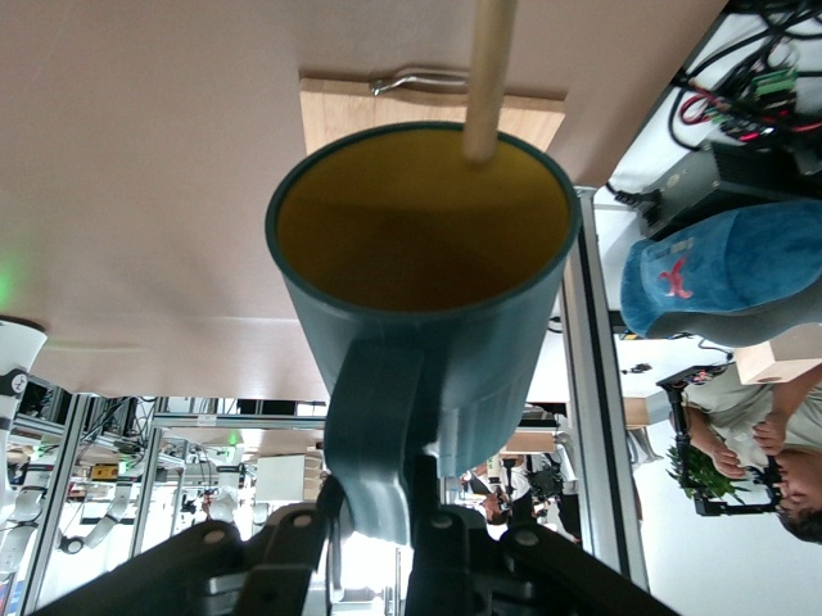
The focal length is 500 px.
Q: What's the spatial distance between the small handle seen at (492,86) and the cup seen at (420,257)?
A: approx 3.0 in
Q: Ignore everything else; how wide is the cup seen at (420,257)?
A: 2.9 in wide.
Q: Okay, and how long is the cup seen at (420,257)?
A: Best guess, 4.9 in.
